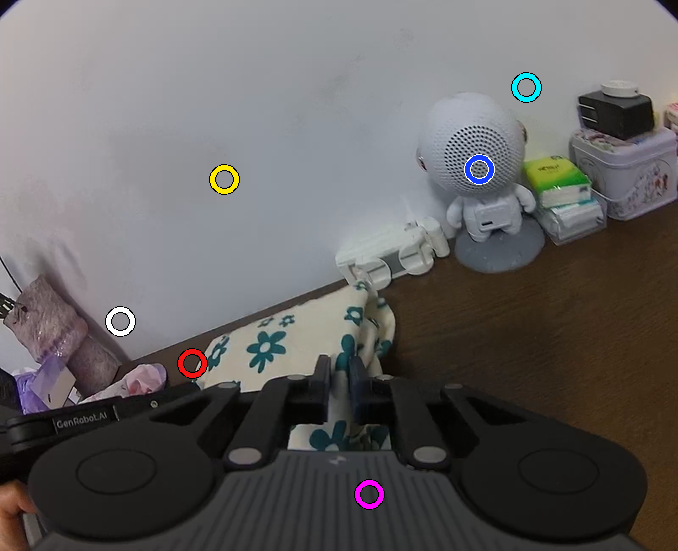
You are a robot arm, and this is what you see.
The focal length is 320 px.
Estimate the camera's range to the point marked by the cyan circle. 20.0cm
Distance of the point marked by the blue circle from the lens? 18.9cm
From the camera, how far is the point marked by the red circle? 35.7cm
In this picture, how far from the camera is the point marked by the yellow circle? 28.7cm
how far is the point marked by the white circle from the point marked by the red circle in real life 21.7cm
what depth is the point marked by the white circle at 44.8cm
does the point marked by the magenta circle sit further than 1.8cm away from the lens Yes
